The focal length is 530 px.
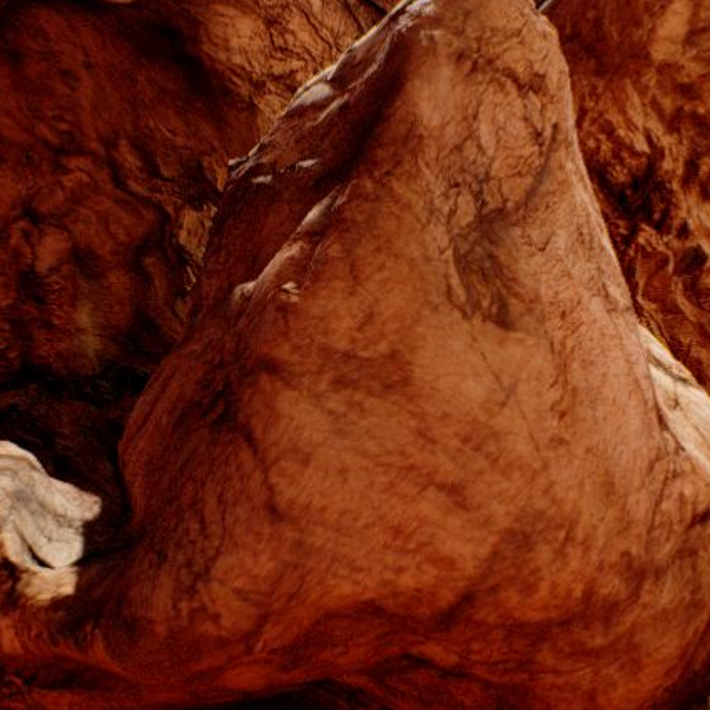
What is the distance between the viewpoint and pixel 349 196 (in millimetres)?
4641

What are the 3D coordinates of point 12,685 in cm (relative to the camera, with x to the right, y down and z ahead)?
(-350, 337, 523)

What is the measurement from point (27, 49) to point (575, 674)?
50.4ft

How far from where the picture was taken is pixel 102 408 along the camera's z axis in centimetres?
1114

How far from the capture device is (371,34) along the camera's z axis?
6741 millimetres

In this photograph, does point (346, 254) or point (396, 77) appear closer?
point (346, 254)

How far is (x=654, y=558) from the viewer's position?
5676 mm

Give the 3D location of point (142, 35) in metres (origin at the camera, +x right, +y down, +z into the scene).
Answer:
(-5.19, -7.76, 12.91)

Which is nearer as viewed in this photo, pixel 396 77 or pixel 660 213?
pixel 396 77

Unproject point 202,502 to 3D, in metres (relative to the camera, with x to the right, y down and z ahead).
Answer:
(-1.14, 1.10, 3.91)

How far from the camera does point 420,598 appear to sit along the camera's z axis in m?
4.29

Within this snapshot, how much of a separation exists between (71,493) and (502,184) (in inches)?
240

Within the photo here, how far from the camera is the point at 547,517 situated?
4598mm

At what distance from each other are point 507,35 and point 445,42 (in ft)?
2.65

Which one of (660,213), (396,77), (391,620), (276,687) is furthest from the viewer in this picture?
(660,213)

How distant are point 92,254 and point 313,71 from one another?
7892 mm

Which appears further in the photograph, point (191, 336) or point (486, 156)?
point (191, 336)

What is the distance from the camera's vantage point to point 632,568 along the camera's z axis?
5122 millimetres

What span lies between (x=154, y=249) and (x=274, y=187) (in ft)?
28.4

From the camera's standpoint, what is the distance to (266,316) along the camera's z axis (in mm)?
4246

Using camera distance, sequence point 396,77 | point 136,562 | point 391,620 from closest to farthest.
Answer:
point 136,562 < point 391,620 < point 396,77

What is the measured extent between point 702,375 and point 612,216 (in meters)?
5.99

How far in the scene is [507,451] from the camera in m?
4.41
